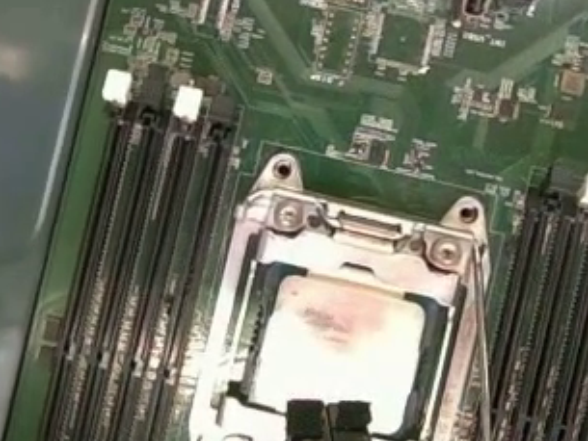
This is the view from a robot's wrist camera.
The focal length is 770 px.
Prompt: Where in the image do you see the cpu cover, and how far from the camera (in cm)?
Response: (344, 232), 22.2 cm

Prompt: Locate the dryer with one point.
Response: no dryer in this image

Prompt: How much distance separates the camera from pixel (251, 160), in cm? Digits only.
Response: 22.6

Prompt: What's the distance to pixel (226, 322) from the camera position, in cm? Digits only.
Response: 22.8

